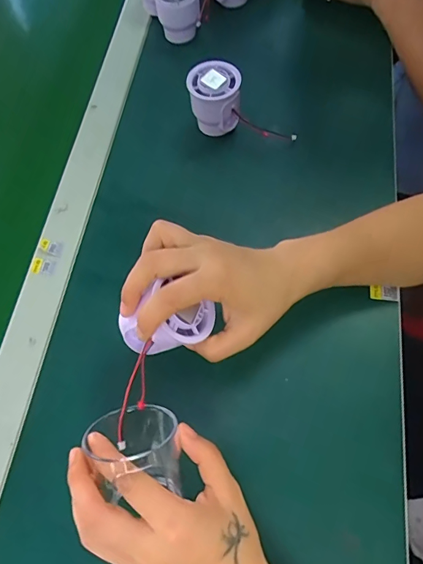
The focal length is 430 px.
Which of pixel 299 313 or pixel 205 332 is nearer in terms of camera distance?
pixel 205 332

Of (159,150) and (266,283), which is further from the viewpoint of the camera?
(159,150)

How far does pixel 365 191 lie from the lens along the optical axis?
2.193 ft

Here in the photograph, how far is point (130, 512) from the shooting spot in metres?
0.237

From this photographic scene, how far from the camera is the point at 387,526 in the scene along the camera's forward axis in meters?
0.317

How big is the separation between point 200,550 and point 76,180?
35.8cm

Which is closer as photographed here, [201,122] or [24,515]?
[24,515]

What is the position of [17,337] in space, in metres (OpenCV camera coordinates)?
(-0.169, 0.049, 0.372)

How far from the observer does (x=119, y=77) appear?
50.9cm

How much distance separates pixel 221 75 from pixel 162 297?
0.277 metres

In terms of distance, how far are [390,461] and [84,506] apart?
240 millimetres

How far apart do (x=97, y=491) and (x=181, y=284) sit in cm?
12.8

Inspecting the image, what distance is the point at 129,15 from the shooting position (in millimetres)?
566

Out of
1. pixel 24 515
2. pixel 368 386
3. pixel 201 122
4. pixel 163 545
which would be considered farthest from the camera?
pixel 201 122

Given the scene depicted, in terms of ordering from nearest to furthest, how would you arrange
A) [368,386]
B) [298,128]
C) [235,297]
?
[235,297] → [368,386] → [298,128]

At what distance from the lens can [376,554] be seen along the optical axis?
0.306m

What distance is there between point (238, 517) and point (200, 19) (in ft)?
1.770

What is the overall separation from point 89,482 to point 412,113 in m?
0.542

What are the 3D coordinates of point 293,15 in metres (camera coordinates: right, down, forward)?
(0.101, -0.329, 0.536)

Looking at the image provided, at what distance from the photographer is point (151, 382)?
1.103ft

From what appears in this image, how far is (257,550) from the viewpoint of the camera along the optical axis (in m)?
0.255

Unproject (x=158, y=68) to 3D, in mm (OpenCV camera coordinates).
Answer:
(-63, -255, 517)

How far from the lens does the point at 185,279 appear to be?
267 mm
